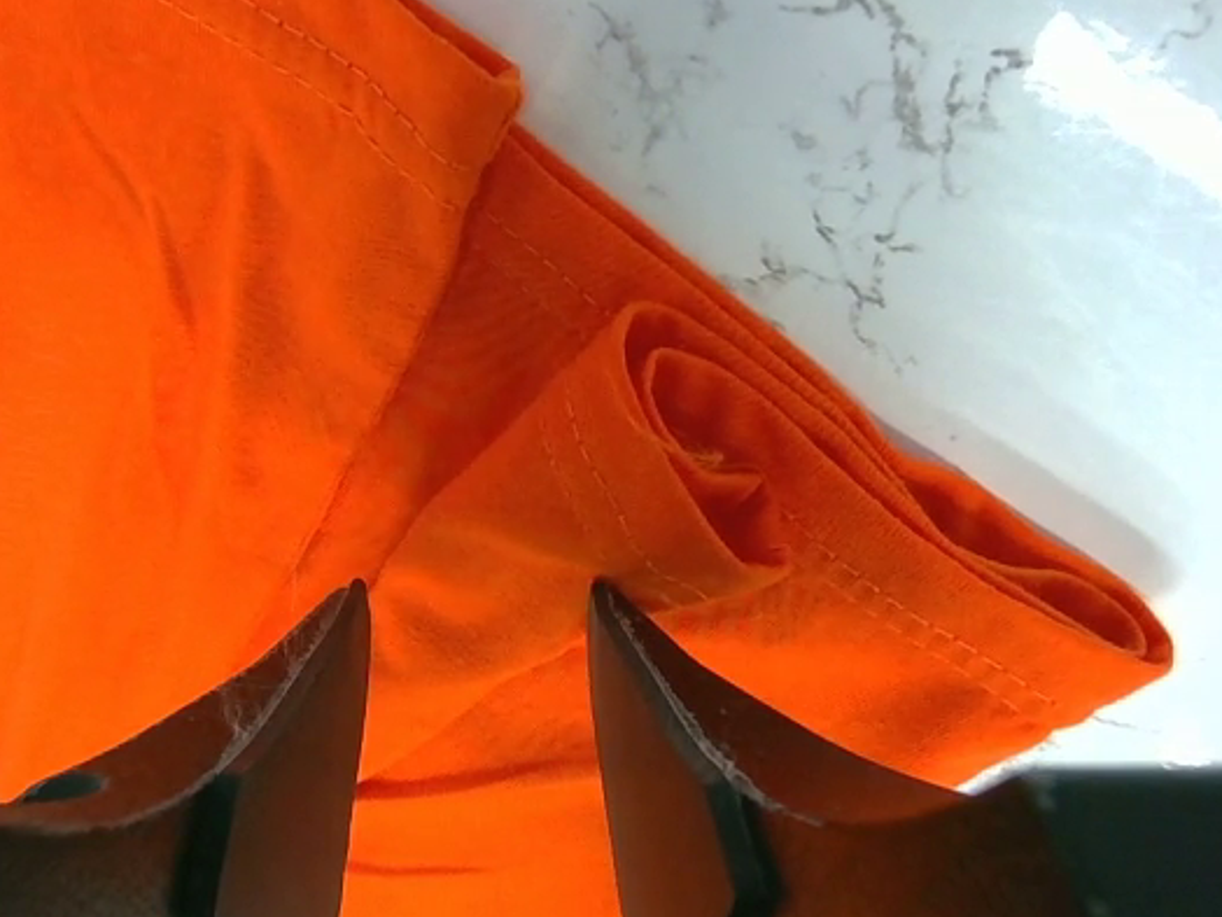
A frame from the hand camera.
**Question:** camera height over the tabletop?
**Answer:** approx. 5.0 in

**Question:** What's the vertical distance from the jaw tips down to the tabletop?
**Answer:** approx. 0.8 in

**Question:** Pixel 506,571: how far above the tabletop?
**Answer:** approx. 0.6 in

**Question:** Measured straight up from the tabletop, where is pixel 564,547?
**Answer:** approx. 0.6 in

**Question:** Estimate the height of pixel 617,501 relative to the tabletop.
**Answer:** approx. 0.7 in

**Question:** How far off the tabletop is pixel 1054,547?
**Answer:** approx. 0.0 in

